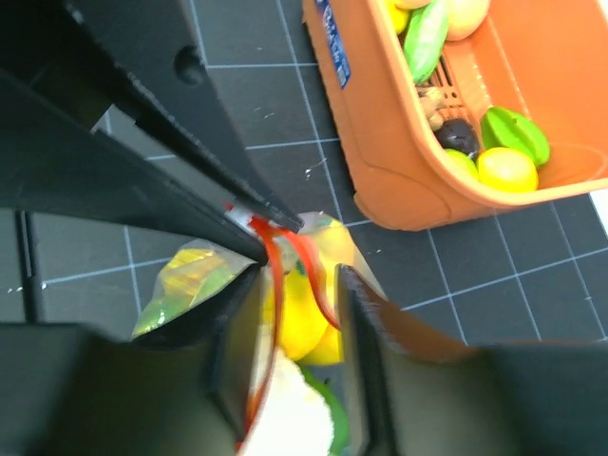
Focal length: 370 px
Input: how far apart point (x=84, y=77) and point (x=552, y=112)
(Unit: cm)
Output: 49 centimetres
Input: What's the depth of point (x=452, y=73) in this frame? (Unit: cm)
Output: 50 centimetres
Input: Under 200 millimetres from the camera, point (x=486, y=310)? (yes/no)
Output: No
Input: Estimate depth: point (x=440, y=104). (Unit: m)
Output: 0.41 metres
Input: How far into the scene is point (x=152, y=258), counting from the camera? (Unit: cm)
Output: 34 centimetres
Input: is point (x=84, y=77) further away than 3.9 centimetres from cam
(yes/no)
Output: Yes
